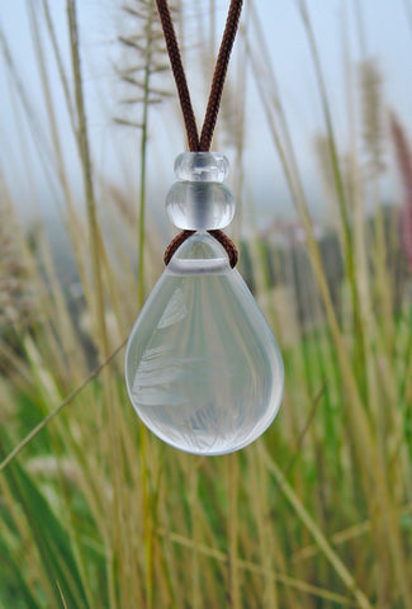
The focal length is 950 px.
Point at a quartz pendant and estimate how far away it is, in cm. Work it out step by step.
Pixel: (204, 349)
Endpoints: (197, 154), (209, 453)
Apparent size = sqrt((209 - 197)^2 + (453 - 154)^2) = 299 px
Physical size: about 3.7 cm
Distance = focal length * physical size / apparent size = 950 * 3.7 / 299 = 11.8 cm
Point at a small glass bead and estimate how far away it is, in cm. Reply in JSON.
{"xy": [200, 206], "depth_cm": 11.8}
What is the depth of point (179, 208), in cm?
11.9
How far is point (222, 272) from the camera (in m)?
0.119
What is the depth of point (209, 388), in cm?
11.6
